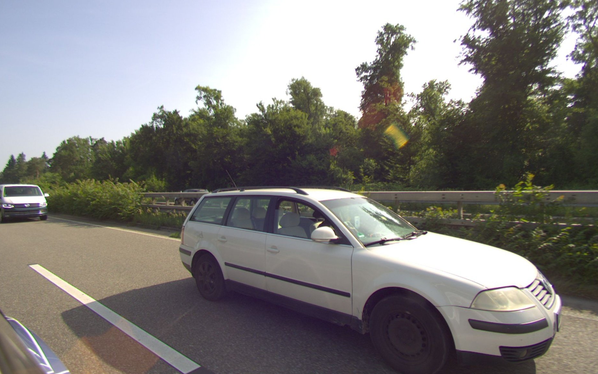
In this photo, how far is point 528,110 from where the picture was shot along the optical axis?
83.9 feet

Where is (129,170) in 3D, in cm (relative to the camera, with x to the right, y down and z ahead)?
(-4045, -383, 7555)

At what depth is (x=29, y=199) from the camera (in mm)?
18658

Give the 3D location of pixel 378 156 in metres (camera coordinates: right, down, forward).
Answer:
(11.67, -4.41, 47.46)

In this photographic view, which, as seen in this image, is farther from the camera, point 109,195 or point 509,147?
point 509,147

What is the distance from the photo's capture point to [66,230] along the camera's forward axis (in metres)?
12.6

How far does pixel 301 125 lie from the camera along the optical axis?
151 ft

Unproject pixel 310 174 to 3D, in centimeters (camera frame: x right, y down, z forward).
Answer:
(142, -164, 4185)

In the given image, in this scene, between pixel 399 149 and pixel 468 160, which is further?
pixel 399 149

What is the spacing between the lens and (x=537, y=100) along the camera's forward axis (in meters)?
30.6

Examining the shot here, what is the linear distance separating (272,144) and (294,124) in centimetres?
455

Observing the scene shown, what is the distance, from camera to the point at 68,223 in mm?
15292

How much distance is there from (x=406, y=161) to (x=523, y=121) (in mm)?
14107

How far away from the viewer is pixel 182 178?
217 ft

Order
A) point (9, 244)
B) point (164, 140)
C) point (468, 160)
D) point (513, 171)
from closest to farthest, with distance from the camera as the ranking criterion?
point (9, 244)
point (513, 171)
point (468, 160)
point (164, 140)

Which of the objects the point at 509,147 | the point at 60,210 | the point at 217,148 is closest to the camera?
the point at 60,210

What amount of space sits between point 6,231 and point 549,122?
122ft

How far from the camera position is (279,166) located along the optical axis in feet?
150

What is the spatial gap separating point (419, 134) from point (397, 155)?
6451mm

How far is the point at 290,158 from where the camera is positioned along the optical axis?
45857 mm

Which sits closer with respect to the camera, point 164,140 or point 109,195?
point 109,195

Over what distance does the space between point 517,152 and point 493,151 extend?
232 centimetres

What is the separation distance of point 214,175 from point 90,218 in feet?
141
